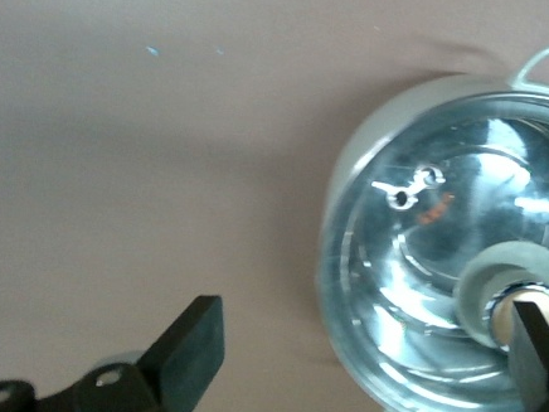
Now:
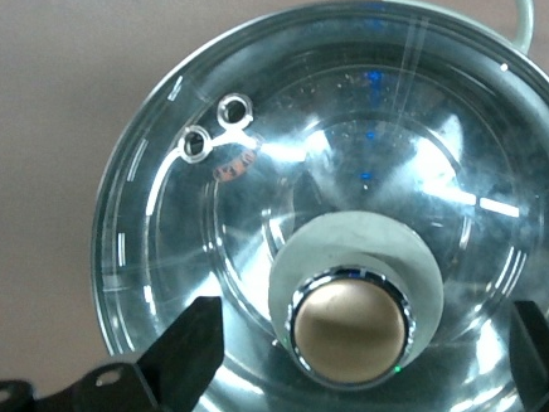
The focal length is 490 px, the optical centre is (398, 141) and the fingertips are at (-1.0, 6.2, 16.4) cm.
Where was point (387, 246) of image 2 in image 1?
[538, 263]
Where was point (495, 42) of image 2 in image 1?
out of view
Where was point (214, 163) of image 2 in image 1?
[416, 211]
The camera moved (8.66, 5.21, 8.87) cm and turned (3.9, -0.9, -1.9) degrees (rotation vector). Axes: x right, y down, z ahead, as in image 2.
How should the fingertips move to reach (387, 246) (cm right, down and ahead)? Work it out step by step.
Same point in image 1: (538, 263)
Lens distortion: small
Corrected for the turn = (538, 263) rotated by (-3.9, 0.9, 1.9) degrees = (544, 305)
Disparity in x = 544 − 387 = 157 px
Pixels from centre = 544 − 398 = 146 px
Depth = (focal length × move right − pixels from centre × move ahead) ÷ disparity = (490 × 8.66 − 146 × 8.87) ÷ 157 = (4243.4 − 1295.02) ÷ 157 = 2948.38 ÷ 157 = 18.8 cm
Right of the camera = (x − centre x) × depth ÷ focal length = (387 − 398) × 18.8 ÷ 490 = -0.4 cm
Down from the camera = (y − centre y) × depth ÷ focal length = (246 − 141) × 18.8 ÷ 490 = 4.0 cm
Offset = (right, down, depth) − fingertips = (-0.4, 4.0, 18.8) − (-1.0, 6.2, 16.4) = (0.6, -2.2, 2.4) cm
Between the fingers? no
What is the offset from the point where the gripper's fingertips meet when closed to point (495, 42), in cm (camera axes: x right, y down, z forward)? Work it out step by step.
Same point in image 1: out of view, so can't triangulate
Depth by eye ≈ 20.9 cm
Right of the camera = (x − centre x) × depth ÷ focal length = (495 − 398) × 20.9 ÷ 490 = 4.1 cm
Down from the camera = (y − centre y) × depth ÷ focal length = (42 − 141) × 20.9 ÷ 490 = -4.2 cm
Offset = (right, down, depth) − fingertips = (4.1, -4.2, 20.9) − (-1.0, 6.2, 16.4) = (5.1, -10.4, 4.5) cm
Between the fingers? no
